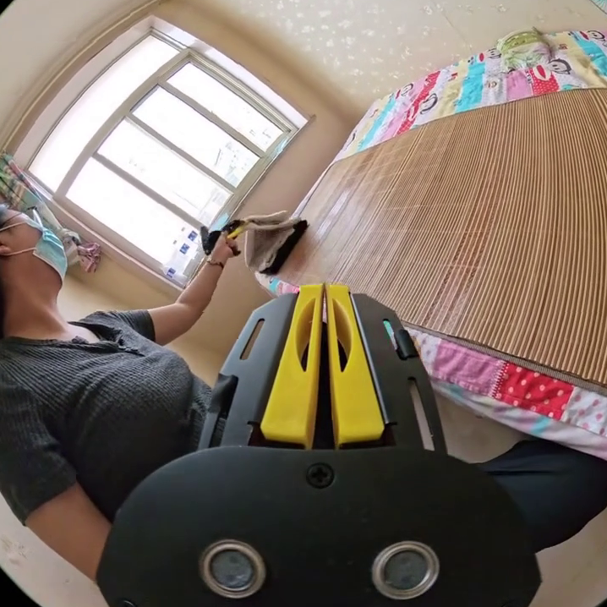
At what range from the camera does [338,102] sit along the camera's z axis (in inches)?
56.59

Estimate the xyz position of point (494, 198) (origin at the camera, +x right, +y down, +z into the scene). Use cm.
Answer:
(36.1, -19.9, 33.3)

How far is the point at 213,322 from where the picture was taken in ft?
5.237

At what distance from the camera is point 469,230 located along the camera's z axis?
35.7 cm

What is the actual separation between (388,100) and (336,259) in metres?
1.283

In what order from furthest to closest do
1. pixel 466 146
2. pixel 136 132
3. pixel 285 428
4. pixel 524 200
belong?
pixel 136 132 → pixel 466 146 → pixel 524 200 → pixel 285 428

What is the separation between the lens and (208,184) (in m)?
1.507

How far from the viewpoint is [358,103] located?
1.353m

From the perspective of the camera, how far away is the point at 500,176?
1.086ft

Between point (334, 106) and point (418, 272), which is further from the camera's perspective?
point (334, 106)

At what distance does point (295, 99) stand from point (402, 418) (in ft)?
6.861

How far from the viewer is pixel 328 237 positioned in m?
0.792

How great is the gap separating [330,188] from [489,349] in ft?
3.211

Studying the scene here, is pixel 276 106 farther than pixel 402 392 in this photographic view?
Yes

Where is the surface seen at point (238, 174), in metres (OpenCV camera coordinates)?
(-0.492, -0.947, 1.576)

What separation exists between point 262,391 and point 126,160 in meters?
2.000

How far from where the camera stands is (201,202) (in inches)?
59.71

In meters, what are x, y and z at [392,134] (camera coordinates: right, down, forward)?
(0.375, -0.724, 0.819)

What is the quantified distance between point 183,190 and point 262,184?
1.879 feet

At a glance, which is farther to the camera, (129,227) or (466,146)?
(129,227)

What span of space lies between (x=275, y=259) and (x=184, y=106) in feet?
4.942

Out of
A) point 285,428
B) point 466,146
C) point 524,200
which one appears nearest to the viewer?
point 285,428

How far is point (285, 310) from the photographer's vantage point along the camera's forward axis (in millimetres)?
100
